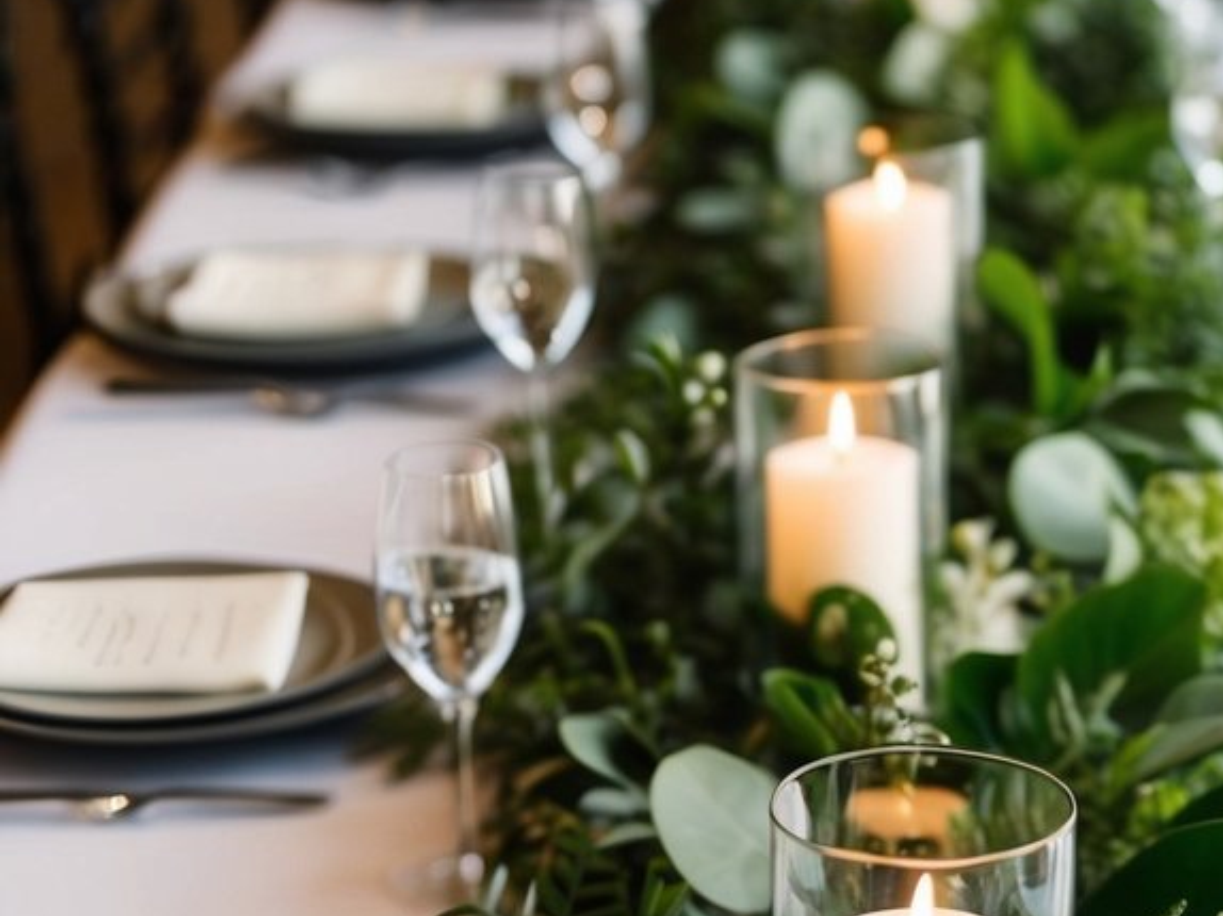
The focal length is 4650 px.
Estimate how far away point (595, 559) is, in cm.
236.0
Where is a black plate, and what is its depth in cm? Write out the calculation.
Location: (278, 354)
Edges: (86, 318), (480, 335)
Size in pixels = √((480 - 86)² + (335 - 318)²) = 394 px
True size ≈ 24.1 cm
Depth = focal length × true size / size in pixels = 4650 × 24.1 / 394 = 284.4 cm
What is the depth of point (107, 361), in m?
2.868
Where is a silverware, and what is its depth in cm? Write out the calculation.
Location: (286, 395)
Edges: (105, 384), (467, 410)
Size in pixels = √((467 - 105)² + (410 - 384)²) = 363 px
True size ≈ 21.8 cm
Depth = focal length × true size / size in pixels = 4650 × 21.8 / 363 = 279.3 cm
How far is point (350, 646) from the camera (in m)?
2.378
